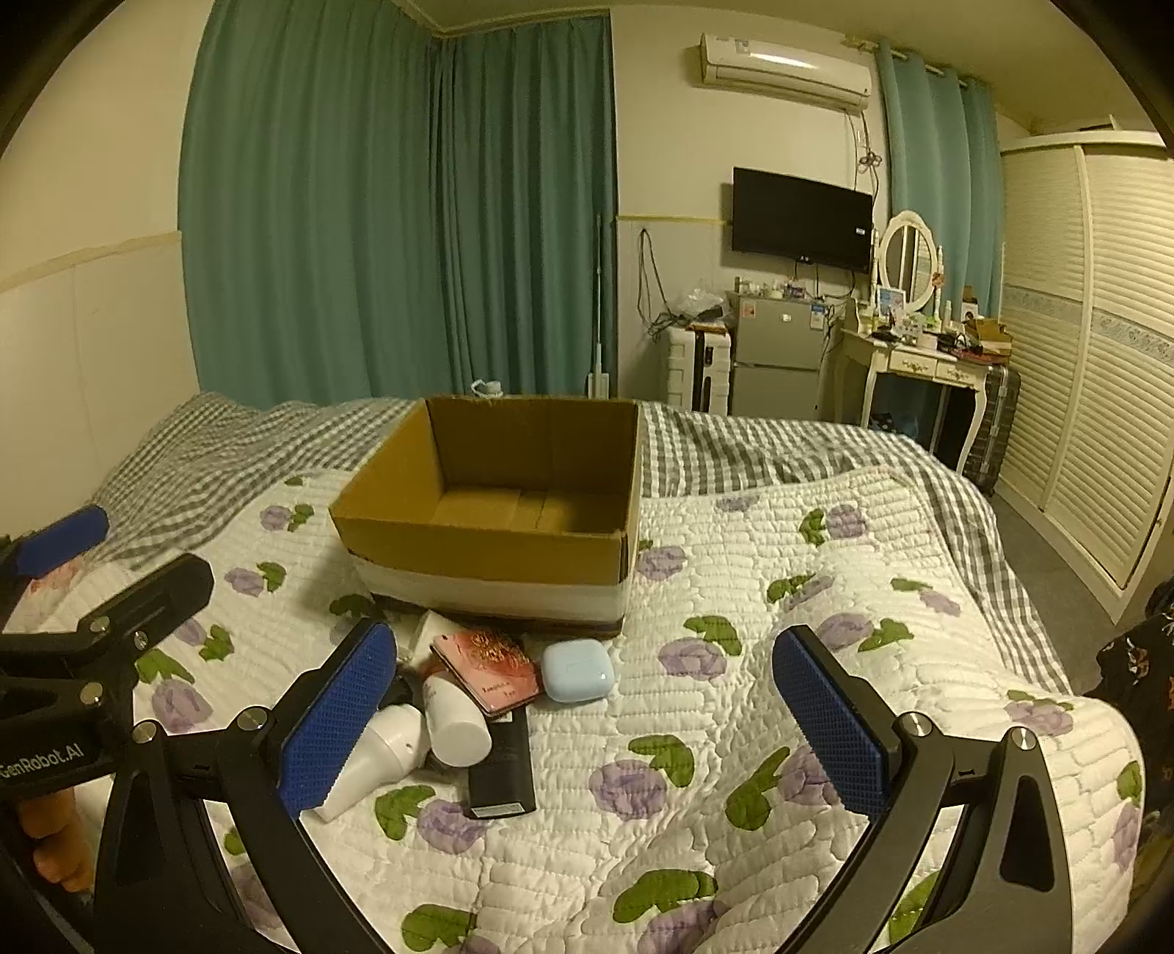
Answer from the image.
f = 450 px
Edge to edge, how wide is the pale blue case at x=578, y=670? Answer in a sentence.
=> I'd put it at 4.8 cm.
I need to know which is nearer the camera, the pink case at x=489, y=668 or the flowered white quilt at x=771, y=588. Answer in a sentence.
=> The pink case is nearer the lens.
